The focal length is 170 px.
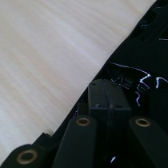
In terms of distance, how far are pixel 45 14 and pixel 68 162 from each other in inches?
4.98

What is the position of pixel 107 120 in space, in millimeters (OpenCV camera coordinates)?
(10, 15, 73)

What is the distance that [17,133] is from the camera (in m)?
0.112

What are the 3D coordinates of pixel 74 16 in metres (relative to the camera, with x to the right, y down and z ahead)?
(-0.008, -0.056, 0.143)

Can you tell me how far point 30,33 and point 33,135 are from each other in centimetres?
7.9

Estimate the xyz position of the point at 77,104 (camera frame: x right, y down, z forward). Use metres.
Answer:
(-0.004, 0.014, 0.116)

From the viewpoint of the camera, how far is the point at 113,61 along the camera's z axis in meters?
0.107

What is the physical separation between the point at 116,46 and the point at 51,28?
0.175ft

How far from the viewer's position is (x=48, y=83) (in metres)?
0.123

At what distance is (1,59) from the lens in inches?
5.12

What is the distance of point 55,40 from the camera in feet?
0.443

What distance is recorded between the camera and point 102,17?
5.60 inches

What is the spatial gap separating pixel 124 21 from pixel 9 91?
0.104m

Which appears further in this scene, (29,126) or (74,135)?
(29,126)

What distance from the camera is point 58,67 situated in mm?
127

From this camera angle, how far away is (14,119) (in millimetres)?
115

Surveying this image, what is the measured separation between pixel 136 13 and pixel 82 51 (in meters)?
0.057

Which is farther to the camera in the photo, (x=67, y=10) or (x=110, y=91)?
(x=67, y=10)

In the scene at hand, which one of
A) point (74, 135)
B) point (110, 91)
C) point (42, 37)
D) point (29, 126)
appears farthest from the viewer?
point (42, 37)

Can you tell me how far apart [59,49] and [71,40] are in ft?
0.039

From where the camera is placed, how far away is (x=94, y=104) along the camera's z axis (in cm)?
7.6

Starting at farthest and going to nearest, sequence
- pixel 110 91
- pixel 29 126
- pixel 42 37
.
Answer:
pixel 42 37, pixel 29 126, pixel 110 91

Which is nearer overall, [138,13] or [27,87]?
[27,87]
